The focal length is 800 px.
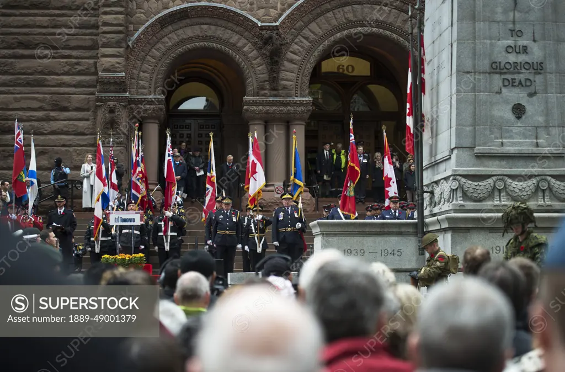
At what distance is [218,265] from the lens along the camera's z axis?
35.8 feet

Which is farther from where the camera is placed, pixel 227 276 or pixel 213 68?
pixel 213 68

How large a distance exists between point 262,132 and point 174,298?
19.9 meters

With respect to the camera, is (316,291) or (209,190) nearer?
(316,291)

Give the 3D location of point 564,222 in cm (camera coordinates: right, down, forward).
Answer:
(93, 12, 265)

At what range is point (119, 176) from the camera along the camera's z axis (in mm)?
23062

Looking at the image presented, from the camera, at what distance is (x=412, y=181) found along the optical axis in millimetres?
22781

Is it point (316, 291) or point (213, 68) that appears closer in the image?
point (316, 291)

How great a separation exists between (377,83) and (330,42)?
4519 mm

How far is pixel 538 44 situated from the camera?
1244 cm

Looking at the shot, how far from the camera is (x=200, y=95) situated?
28.9 m

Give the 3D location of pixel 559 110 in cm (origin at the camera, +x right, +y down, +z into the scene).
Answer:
(430, -117, 1246)

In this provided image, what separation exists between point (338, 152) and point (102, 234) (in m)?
9.22

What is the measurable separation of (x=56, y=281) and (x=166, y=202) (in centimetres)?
1641

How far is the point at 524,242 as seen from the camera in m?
8.72

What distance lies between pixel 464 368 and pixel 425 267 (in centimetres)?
727

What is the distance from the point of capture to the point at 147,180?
23016 millimetres

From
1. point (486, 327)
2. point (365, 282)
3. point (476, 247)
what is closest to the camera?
point (486, 327)

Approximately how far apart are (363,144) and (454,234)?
16.5 meters

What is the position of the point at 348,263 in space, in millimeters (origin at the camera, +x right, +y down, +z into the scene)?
(246, 289, 2992)

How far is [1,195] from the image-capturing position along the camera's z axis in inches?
739

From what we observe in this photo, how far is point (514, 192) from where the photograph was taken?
12.2m

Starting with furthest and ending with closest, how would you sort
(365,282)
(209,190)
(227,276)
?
1. (209,190)
2. (227,276)
3. (365,282)
